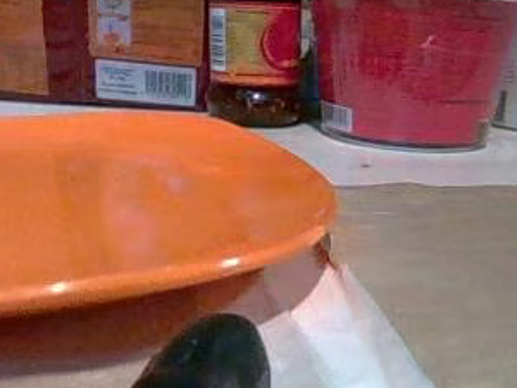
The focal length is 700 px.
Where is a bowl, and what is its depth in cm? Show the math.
Pixel: (412, 57)
Opposite edges: (317, 60), (501, 70)
Size in pixels = sqrt((501 - 317)**2 + (70 - 60)**2) = 184 px
Real size ~ 10.3 cm
Distance from the camera = focal length * real size / size in pixels = 700 * 10.3 / 184 = 39.2 cm
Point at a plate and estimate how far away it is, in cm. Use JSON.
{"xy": [211, 180], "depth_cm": 25.1}
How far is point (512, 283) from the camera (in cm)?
19.4
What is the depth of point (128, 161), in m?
0.28
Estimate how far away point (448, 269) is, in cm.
20.1
